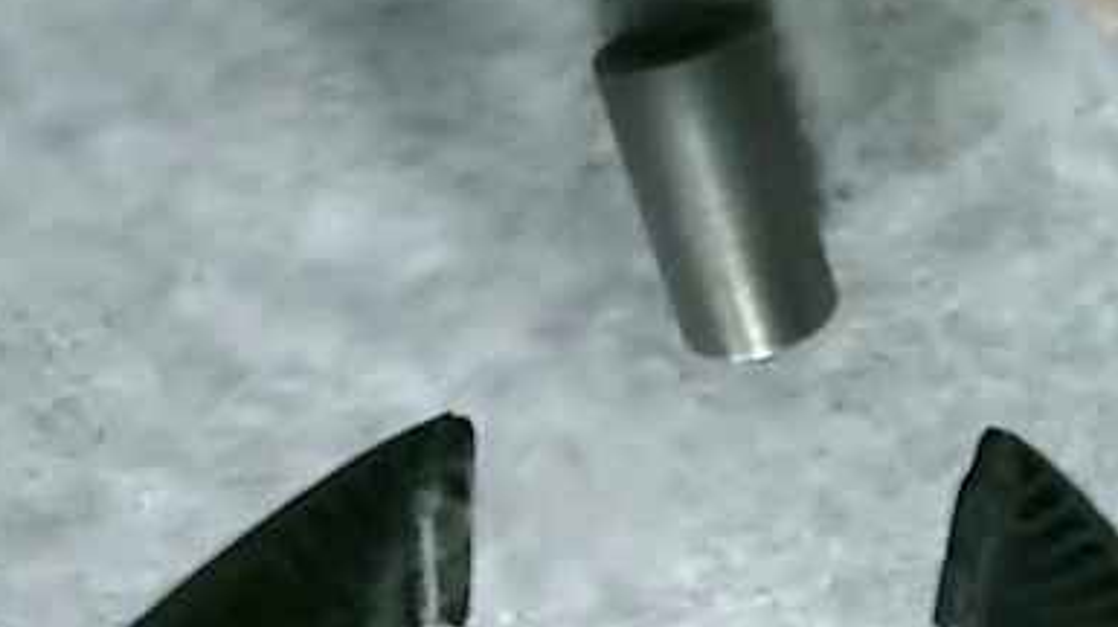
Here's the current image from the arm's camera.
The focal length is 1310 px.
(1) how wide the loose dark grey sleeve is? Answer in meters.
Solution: Best guess: 0.019 m.
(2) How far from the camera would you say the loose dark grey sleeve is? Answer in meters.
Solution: Roughly 0.133 m from the viewpoint.
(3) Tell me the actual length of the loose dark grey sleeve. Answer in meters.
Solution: It's about 0.038 m long.
